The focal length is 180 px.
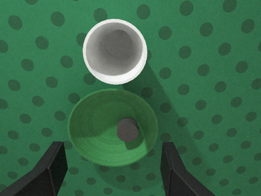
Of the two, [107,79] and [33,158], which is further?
[33,158]

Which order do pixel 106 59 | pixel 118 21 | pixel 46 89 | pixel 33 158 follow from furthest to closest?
pixel 33 158, pixel 46 89, pixel 106 59, pixel 118 21

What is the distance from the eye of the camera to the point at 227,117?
1.118 ft

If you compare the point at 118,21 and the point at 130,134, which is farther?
the point at 130,134

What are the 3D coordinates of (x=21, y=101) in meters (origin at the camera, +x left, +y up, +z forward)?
(0.189, -0.007, 0.321)

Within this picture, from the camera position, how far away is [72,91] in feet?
1.035

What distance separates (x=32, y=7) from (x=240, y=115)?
38.6cm

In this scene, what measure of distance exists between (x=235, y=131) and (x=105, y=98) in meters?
0.254

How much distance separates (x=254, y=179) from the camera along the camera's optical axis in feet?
1.310

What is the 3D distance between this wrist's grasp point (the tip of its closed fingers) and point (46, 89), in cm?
23.6

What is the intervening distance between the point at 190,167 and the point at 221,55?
23.1 cm

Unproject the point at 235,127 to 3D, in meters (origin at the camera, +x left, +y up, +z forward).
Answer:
(-0.199, -0.056, 0.349)

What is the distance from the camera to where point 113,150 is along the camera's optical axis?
0.345m

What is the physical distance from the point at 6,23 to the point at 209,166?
443mm

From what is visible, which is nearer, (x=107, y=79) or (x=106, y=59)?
(x=107, y=79)

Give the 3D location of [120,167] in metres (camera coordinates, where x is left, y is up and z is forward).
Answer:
(0.019, -0.142, 0.379)

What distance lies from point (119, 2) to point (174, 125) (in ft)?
0.741

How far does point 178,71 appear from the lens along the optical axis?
12.06 inches

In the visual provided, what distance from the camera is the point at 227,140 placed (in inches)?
14.17

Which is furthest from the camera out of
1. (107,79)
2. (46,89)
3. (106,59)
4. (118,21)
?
(46,89)

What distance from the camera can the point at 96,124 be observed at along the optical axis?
0.336 meters

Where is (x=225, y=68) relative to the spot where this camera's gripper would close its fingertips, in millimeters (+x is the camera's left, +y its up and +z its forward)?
(-169, 88, 181)

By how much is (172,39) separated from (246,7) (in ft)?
0.379

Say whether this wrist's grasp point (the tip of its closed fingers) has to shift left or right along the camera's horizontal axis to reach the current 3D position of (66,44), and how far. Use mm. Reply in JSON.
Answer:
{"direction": "left", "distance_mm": 88}

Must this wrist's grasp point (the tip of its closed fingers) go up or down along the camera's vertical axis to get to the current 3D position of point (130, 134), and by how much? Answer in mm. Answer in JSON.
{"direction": "down", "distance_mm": 23}

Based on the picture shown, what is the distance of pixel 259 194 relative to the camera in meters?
0.417

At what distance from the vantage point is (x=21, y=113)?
12.94 inches
